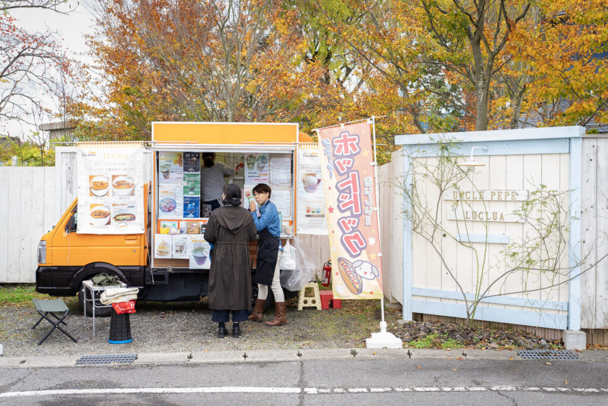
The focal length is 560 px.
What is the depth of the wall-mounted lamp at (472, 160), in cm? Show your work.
Edge pixels: (458, 164), (485, 164)
True span: about 31.7 cm
Apparent span = 485 - 458 = 27 px
Depth = focal length * true span / apparent span = 560 * 31.7 / 27 = 657.5 cm
